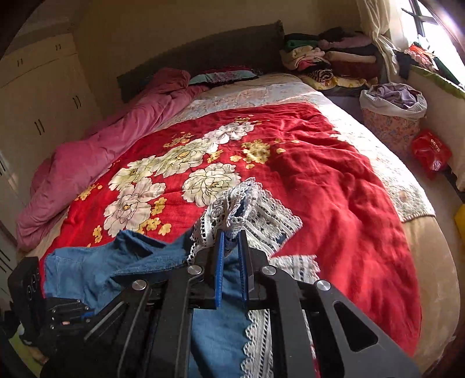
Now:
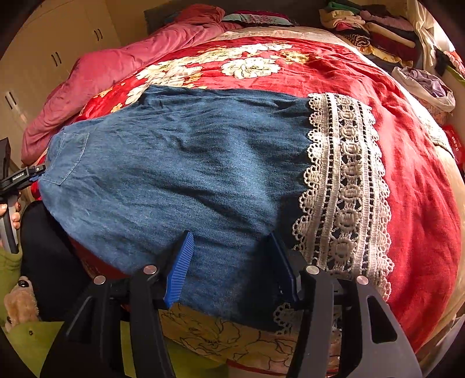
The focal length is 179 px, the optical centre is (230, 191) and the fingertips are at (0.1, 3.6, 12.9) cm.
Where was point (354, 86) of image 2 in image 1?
[317, 202]
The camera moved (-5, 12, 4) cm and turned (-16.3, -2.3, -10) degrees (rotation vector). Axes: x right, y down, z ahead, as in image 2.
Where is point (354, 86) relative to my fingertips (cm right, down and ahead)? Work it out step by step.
Match in image 1: (317, 202)
Lens distortion: too large to triangulate
Estimated depth ≈ 17.2 cm
Right of the camera ≈ 17.5 cm
Down from the camera ≈ -14.7 cm
Offset = (right, down, depth) - fingertips = (17.5, -14.7, 17.2) - (0.1, 3.6, 12.9) = (17.4, -18.3, 4.3) cm
Between the fingers? no
